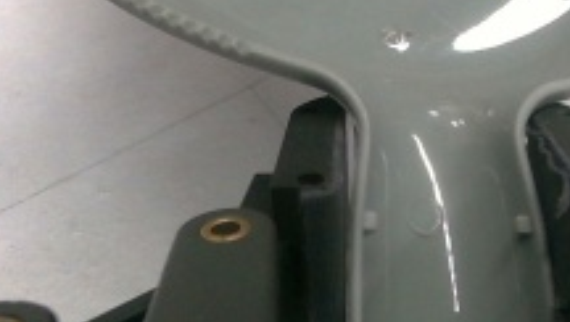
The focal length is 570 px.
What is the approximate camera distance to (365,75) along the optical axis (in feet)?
0.377

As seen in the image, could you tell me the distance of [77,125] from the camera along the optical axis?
18.1 centimetres

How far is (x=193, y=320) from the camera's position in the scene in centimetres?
6.2

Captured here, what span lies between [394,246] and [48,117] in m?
0.128

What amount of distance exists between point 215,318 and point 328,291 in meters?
0.024

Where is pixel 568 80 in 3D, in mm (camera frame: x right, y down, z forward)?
(50, -15, 95)

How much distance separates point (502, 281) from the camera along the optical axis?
0.264ft

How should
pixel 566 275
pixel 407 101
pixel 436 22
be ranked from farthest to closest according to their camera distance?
pixel 436 22, pixel 407 101, pixel 566 275

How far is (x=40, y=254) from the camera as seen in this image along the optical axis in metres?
0.160

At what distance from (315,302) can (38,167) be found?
0.382ft

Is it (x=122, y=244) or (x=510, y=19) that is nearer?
(x=510, y=19)

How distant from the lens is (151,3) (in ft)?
0.318

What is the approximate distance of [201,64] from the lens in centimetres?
19.6

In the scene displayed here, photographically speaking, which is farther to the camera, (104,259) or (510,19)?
(104,259)

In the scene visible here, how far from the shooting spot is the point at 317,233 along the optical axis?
0.079m

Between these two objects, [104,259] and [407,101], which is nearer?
[407,101]

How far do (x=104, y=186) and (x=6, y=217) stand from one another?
0.080 ft

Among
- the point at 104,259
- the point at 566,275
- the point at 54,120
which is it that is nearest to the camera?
the point at 566,275

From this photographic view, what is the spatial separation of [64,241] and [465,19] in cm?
11.7

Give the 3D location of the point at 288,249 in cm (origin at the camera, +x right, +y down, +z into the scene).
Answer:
(0.1, 1.2, 8.1)

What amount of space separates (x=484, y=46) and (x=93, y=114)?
117mm

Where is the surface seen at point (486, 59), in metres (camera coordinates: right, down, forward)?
(0.043, -0.022, 0.117)

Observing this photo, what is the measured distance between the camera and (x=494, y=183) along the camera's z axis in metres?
0.089
